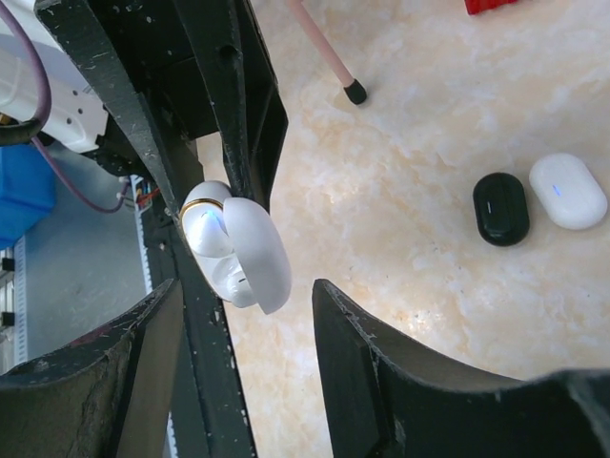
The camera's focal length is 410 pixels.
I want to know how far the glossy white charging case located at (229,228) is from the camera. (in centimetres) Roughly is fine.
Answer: Depth: 15 cm.
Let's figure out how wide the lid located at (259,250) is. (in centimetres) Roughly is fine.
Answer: 2 cm
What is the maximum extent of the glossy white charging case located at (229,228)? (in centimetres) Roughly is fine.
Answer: Maybe 6 cm.
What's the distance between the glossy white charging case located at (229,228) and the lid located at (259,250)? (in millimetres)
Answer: The distance is about 14 mm.
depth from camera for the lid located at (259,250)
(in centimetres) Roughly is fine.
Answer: 15 cm or so.
